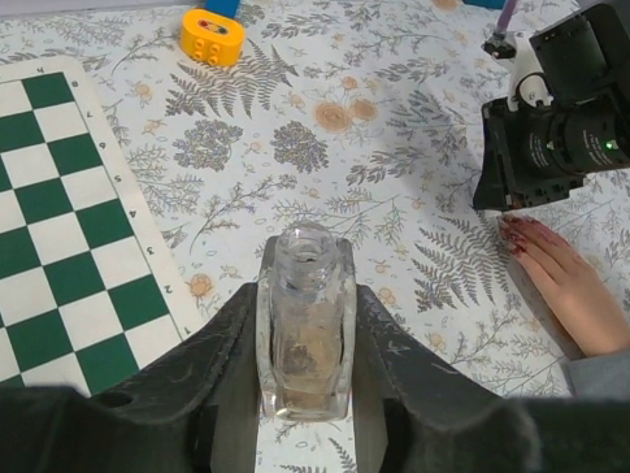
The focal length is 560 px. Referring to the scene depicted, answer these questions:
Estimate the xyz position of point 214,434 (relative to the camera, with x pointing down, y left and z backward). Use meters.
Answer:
(0.025, 0.013, -0.070)

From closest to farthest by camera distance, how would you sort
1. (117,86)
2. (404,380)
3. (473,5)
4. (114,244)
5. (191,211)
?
(404,380) → (114,244) → (191,211) → (117,86) → (473,5)

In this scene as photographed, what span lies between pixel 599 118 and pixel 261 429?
335 millimetres

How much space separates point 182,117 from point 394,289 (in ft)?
0.84

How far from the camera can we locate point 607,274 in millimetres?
593

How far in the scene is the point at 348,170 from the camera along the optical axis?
559 mm

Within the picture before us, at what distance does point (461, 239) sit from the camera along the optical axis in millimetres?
559

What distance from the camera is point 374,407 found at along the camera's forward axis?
0.08 meters

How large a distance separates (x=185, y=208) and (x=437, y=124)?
1.000ft

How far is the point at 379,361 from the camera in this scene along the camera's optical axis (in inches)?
3.63

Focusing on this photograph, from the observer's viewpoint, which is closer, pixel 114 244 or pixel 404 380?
pixel 404 380

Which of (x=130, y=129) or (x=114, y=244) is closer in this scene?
(x=114, y=244)

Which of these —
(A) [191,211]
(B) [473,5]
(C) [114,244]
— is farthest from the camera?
(B) [473,5]

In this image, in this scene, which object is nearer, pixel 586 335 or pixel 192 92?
pixel 586 335

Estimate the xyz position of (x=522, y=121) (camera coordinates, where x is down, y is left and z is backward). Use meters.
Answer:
(-0.099, -0.178, -0.476)

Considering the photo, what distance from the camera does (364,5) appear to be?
0.69 m

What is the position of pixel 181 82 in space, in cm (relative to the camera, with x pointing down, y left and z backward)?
(-15.3, 13.3, -55.2)

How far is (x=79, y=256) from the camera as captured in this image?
0.44m

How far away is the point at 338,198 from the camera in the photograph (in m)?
0.54

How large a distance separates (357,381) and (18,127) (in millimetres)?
464

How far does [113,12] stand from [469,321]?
1.547ft

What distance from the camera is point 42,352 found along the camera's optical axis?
399mm

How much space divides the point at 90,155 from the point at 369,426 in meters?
0.46
